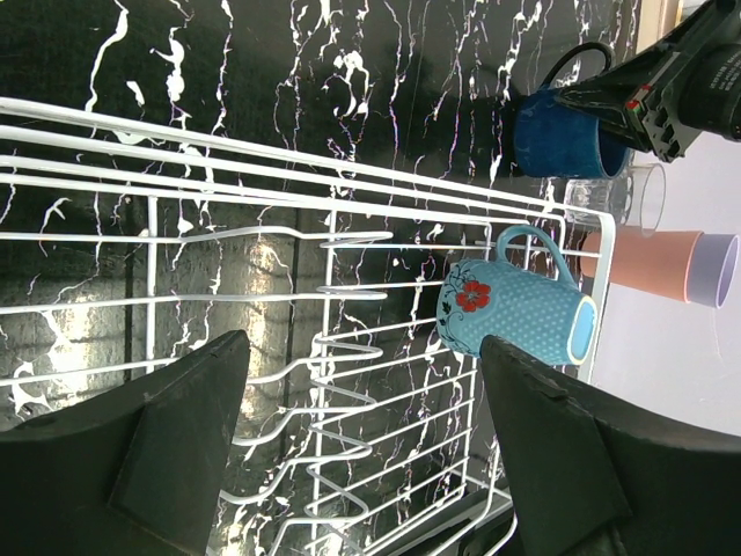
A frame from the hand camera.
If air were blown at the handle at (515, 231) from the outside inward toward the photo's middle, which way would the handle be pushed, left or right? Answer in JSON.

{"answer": "left"}

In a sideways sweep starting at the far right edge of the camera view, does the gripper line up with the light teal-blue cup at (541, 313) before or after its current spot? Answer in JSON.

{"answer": "before"}

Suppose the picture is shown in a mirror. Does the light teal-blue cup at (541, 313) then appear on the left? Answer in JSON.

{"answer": "yes"}

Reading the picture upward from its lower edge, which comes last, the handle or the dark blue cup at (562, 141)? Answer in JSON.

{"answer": "the dark blue cup"}

